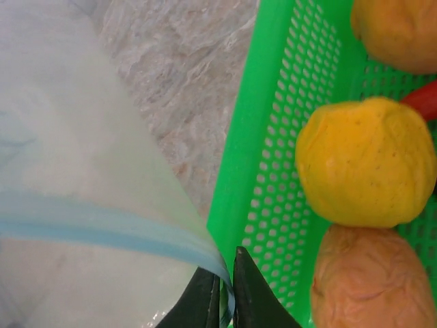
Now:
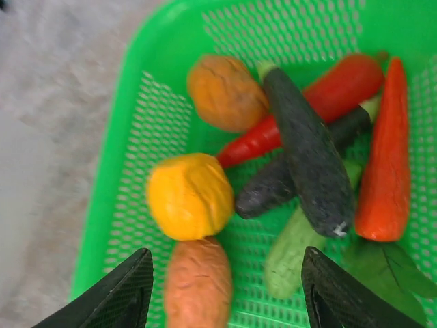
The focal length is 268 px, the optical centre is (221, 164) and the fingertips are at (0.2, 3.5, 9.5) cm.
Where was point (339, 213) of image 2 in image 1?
out of view
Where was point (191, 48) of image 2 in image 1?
out of view
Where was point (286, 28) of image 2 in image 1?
out of view
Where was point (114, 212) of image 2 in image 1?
[256, 174]
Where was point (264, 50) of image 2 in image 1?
out of view
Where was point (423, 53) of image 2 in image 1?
out of view
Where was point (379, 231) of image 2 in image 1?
out of view
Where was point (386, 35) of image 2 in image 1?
out of view
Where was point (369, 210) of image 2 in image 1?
out of view
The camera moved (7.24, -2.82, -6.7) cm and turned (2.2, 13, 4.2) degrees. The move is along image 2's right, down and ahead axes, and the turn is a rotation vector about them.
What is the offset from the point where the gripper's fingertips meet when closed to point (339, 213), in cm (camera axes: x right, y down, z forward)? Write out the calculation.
In image 1: out of view, so can't triangulate
Depth ≈ 16.8 cm
Right of the camera = (x − centre x) × depth ÷ focal length = (339 − 221) × 16.8 ÷ 268 = 7.4 cm
Down from the camera = (y − centre y) × depth ÷ focal length = (213 − 164) × 16.8 ÷ 268 = 3.1 cm
From the fingertips = (right, down, depth) − fingertips = (7.4, 3.1, 16.8) − (0.2, 3.5, 9.5) = (7.2, -0.4, 7.3) cm
Between the fingers? no
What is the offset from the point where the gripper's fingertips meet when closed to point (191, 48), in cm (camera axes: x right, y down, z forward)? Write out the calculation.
In image 1: out of view, so can't triangulate
Depth ≈ 26.6 cm
Right of the camera = (x − centre x) × depth ÷ focal length = (191 − 221) × 26.6 ÷ 268 = -3.0 cm
Down from the camera = (y − centre y) × depth ÷ focal length = (48 − 164) × 26.6 ÷ 268 = -11.5 cm
From the fingertips = (right, down, depth) − fingertips = (-3.0, -11.5, 26.6) − (0.2, 3.5, 9.5) = (-3.2, -15.0, 17.1) cm
Between the fingers? no
